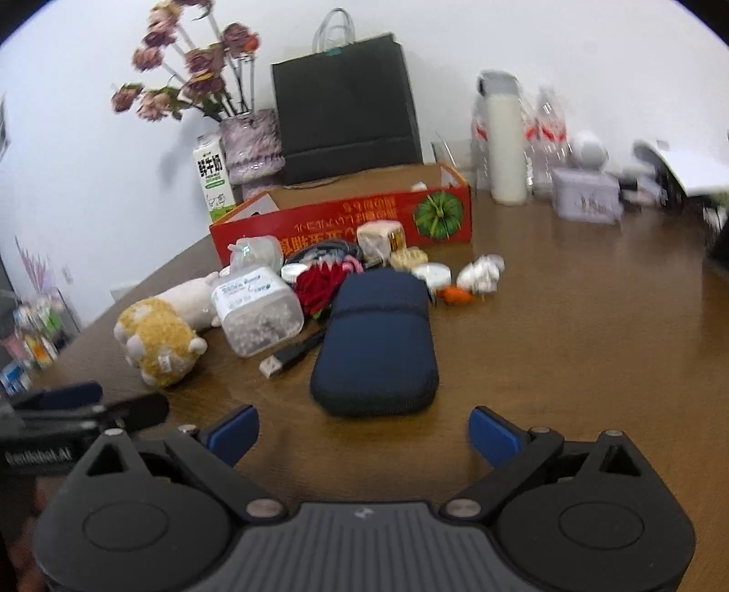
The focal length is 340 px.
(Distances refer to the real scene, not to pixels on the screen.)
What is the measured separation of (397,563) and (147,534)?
0.140ft

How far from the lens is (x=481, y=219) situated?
44.2cm

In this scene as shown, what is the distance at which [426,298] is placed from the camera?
0.24 meters

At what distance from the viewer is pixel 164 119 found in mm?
664

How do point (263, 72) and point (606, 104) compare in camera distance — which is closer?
point (606, 104)

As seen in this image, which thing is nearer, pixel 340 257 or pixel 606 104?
pixel 340 257

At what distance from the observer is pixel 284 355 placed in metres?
0.23

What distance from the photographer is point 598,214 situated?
39.1cm

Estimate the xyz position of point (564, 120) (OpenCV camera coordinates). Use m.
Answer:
(0.371, -0.392, 0.458)

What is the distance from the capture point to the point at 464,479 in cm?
14.1

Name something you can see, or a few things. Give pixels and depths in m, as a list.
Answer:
- black USB plug (285, 358): 0.232 m
- grey tin (588, 196): 0.384 m
- plush toy (157, 339): 0.219 m
- red fabric flower (321, 283): 0.275 m
- white flask (504, 141): 0.444 m
- dark blue zip pouch (378, 342): 0.193 m

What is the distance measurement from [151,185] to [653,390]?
3.739 ft

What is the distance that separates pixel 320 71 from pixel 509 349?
575 millimetres

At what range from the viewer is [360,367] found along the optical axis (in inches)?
7.09

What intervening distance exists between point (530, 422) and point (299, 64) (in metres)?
0.66

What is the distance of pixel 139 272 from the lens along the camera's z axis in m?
1.00

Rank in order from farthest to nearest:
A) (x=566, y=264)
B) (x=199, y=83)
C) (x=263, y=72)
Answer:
(x=263, y=72)
(x=199, y=83)
(x=566, y=264)

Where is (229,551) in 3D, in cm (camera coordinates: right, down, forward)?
(-2.2, 3.6, 4.3)
